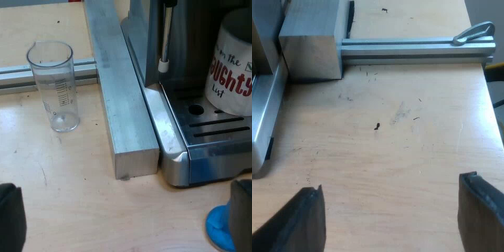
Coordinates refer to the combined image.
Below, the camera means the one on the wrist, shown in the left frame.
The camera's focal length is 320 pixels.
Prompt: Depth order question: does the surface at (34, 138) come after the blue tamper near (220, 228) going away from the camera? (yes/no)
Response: Yes

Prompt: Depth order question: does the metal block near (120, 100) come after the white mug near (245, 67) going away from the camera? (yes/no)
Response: Yes

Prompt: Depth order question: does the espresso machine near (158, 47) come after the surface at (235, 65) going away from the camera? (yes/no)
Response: Yes

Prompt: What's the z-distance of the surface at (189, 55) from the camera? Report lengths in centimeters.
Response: 39.6 centimeters

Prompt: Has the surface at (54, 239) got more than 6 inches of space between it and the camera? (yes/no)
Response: Yes

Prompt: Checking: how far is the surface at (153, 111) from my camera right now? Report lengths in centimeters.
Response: 39.1 centimeters

